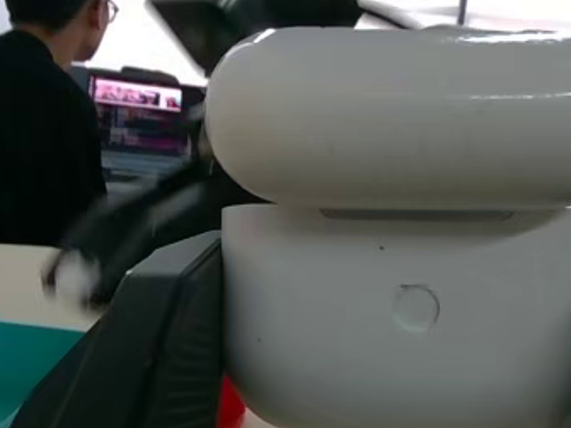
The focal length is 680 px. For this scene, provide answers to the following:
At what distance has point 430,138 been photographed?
7.4 cm

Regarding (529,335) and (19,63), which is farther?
(19,63)

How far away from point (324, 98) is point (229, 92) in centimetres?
1.2

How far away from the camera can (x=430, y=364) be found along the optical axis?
0.276 ft

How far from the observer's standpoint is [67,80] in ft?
3.56

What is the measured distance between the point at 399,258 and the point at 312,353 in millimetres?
16

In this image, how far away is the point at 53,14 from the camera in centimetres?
103.2

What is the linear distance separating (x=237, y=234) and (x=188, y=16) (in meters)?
0.15

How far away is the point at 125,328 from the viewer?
0.237 ft

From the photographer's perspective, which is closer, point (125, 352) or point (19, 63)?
point (125, 352)

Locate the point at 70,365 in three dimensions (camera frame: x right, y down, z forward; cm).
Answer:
(-2.1, 1.5, 6.9)

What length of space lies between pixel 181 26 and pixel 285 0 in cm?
3.5

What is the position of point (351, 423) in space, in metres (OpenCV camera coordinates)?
(0.008, 0.027, 0.087)

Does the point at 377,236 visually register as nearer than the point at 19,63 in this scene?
Yes

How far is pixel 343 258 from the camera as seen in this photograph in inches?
3.35

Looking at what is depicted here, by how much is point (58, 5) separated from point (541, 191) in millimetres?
1062

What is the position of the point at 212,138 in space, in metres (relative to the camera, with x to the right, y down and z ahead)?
(-0.009, -0.009, 0.084)

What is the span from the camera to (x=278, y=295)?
8.6 centimetres

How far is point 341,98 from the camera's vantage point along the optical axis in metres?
0.08

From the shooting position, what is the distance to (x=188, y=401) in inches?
3.01
